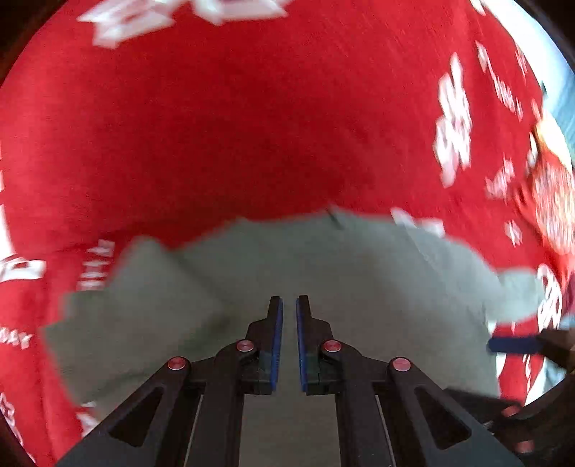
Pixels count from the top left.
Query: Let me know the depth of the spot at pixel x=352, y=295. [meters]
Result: 0.209 m
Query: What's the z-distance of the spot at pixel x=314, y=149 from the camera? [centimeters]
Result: 20.4 cm
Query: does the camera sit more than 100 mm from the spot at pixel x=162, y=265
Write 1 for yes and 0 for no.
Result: 1
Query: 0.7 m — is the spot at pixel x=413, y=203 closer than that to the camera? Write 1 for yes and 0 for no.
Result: 1
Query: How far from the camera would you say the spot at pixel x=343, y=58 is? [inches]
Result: 5.8 in
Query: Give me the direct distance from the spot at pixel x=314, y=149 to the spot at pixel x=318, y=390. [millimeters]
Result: 202 mm
